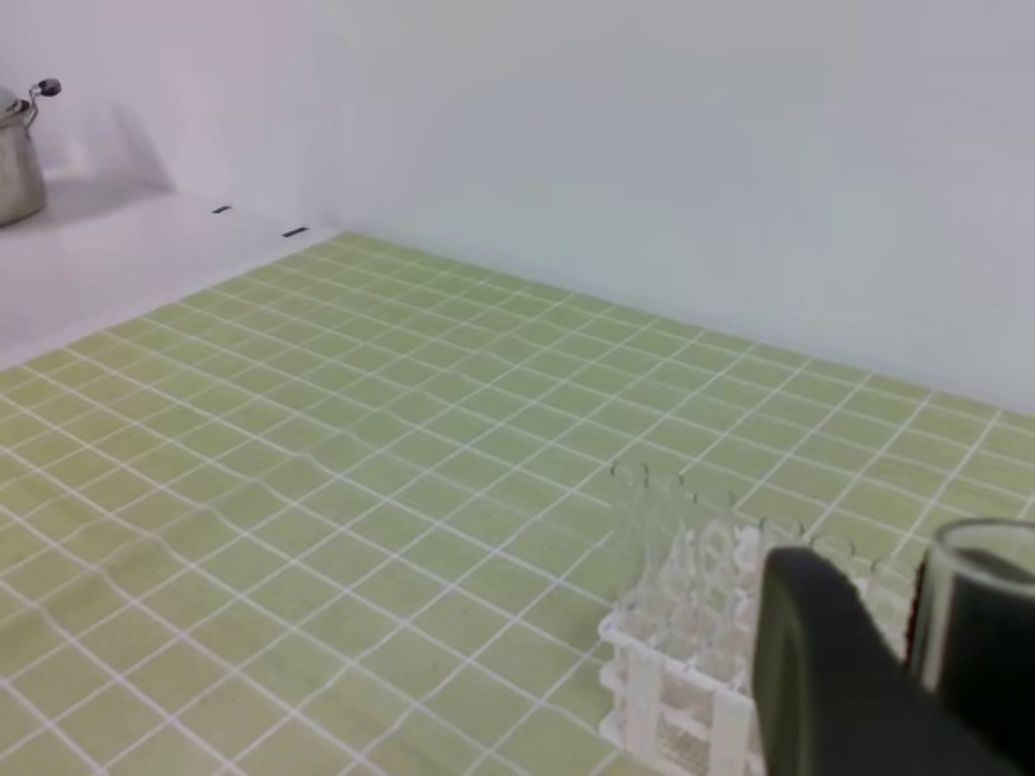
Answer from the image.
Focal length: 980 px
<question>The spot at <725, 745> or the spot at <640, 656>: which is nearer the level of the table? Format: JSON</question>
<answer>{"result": "spot at <725, 745>"}</answer>
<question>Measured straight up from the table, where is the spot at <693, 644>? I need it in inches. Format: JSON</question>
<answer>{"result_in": 2.4}</answer>
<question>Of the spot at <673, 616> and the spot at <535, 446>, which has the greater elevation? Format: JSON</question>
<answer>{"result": "spot at <673, 616>"}</answer>
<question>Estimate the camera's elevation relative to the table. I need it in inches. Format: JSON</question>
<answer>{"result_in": 14.3}</answer>
